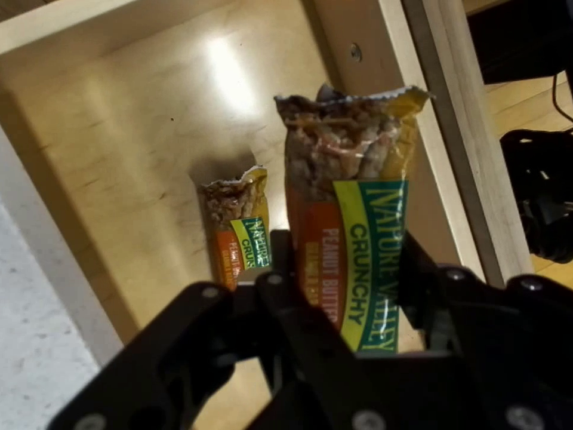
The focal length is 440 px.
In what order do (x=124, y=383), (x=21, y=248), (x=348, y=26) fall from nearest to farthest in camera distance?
(x=124, y=383)
(x=21, y=248)
(x=348, y=26)

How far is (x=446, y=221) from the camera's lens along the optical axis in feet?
0.88

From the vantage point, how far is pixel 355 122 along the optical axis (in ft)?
0.43

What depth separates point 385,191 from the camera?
137 millimetres

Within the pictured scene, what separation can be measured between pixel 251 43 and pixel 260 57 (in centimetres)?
1.1

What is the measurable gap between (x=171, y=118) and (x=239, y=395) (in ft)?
0.74

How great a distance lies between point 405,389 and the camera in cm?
8.7

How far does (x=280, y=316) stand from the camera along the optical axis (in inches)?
4.01

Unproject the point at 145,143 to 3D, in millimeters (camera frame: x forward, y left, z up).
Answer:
(303, 100, 51)

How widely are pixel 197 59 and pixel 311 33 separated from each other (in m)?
0.09

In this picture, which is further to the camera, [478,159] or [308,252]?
[478,159]

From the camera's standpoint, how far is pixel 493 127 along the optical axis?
240 millimetres

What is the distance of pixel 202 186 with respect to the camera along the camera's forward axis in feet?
1.00

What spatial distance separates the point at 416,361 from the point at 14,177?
6.41 inches

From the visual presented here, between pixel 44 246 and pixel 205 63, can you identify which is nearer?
pixel 44 246

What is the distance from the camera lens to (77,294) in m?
0.18

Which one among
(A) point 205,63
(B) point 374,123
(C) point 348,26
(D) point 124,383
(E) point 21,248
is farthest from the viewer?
(A) point 205,63

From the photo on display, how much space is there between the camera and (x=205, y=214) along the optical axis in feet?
1.06

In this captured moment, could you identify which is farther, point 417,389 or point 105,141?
point 105,141

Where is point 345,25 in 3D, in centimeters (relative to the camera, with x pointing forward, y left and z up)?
(28.1, -3.7, 12.1)

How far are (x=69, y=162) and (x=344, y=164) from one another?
232 mm

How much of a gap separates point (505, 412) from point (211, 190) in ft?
0.83

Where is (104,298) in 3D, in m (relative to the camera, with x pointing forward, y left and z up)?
(0.317, 0.136, -0.062)
